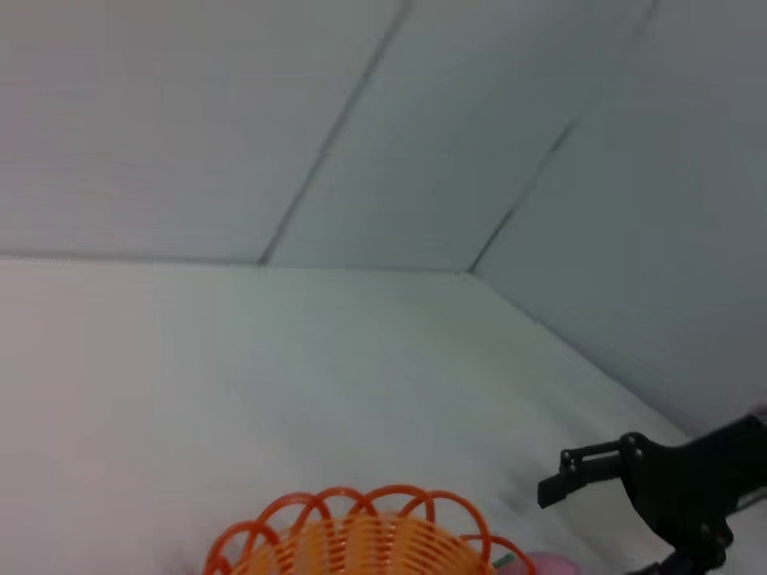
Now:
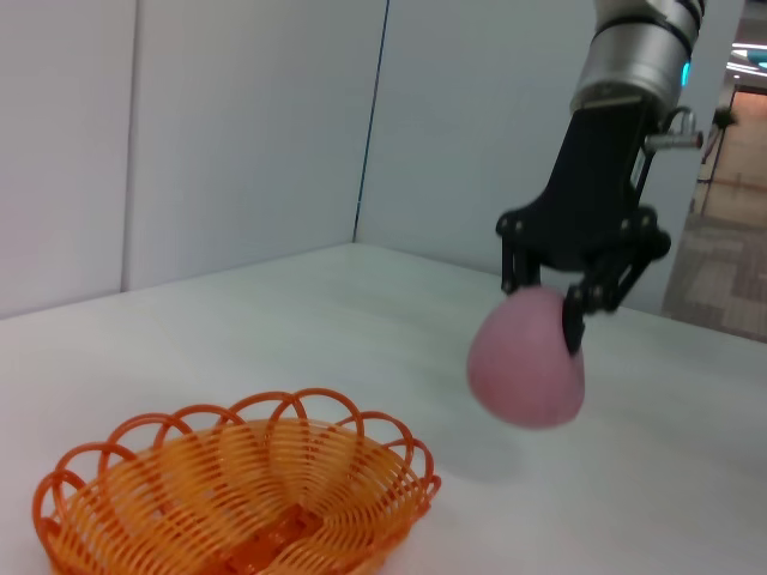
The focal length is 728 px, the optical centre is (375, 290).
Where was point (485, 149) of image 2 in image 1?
[643, 245]
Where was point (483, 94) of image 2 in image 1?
[665, 192]
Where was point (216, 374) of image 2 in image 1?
[337, 415]
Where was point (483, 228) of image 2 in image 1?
[605, 319]
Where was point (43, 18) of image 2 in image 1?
out of view
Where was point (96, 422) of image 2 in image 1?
[226, 443]
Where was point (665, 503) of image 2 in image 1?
out of view
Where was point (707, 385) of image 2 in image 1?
out of view
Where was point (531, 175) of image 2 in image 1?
[678, 291]
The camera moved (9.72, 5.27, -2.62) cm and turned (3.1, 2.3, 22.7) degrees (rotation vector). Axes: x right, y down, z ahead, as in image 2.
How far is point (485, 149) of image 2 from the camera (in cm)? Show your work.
In image 1: (643, 245)
Lens distortion: small
Without the rotation = (643, 245) rotated by (-3.1, -2.3, -22.7) degrees = (580, 191)
Parallax in x = 580 - 485 = 95 px
Pixels from centre = 580 - 375 = 205 px
Depth = (focal length * move right - pixels from centre * move ahead) / parallax = (728 * 9.72 - 205 * (-2.62)) / 95 = (7076.16 - (-537.1)) / 95 = 7613.26 / 95 = 80.1 cm
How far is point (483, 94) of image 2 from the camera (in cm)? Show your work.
In image 1: (665, 192)
Lens distortion: small
Without the rotation = (665, 192) rotated by (-3.1, -2.3, -22.7) degrees = (579, 136)
Parallax in x = 579 - 483 = 96 px
Pixels from centre = 579 - 375 = 204 px
Depth = (focal length * move right - pixels from centre * move ahead) / parallax = (728 * 9.72 - 204 * (-2.62)) / 96 = (7076.16 - (-534.48)) / 96 = 7610.64 / 96 = 79.3 cm
